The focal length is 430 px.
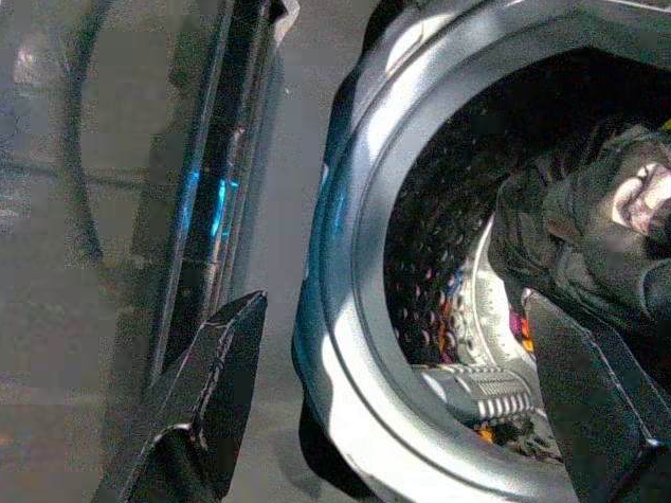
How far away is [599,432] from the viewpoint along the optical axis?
0.251 feet

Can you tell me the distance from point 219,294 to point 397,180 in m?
0.172

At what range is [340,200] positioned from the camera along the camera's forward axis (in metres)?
0.320

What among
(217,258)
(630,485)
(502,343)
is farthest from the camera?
(502,343)

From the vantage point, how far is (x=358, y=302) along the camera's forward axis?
1.089 ft

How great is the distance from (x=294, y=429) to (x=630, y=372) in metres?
0.264

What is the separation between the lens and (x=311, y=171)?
326 mm

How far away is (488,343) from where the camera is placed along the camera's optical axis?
0.676 meters

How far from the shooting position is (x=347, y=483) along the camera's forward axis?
32.3 centimetres

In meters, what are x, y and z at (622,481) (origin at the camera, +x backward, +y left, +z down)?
(-0.070, -0.048, 0.038)

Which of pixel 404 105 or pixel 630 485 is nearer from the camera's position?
pixel 630 485

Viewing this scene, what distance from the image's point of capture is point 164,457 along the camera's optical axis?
65 millimetres

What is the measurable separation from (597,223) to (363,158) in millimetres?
186

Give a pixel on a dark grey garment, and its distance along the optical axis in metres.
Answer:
(588, 220), 0.333 metres

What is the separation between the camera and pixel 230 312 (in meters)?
0.092

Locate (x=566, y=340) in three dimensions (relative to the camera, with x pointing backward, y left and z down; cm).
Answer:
(-8.8, -4.8, 1.8)

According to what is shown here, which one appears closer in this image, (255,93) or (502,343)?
(255,93)

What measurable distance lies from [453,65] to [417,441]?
313 mm
